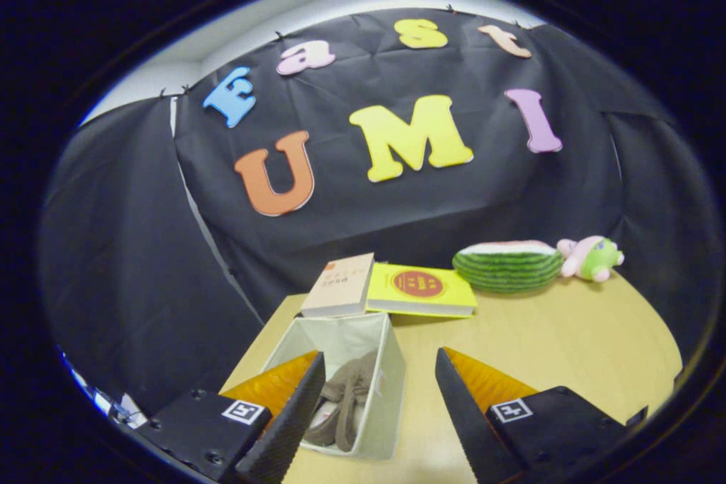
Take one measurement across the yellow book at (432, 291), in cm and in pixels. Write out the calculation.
Actual size ≈ 27.0 cm
Edge pixels: (368, 286), (474, 295)
Size in the image = √((474 − 368)² + (295 − 286)²) = 106 px
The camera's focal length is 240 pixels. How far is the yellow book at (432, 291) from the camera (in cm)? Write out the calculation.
Distance from the camera = focal length × actual size ÷ size in the image = 240 × 27.0 ÷ 106 = 61.1 cm
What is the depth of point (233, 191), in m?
0.792
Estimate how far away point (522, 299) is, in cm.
54.2
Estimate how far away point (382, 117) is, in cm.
64.0
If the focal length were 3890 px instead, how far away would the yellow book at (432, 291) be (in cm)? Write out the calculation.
Distance from the camera = focal length × actual size ÷ size in the image = 3890 × 27.0 ÷ 106 = 990.8 cm
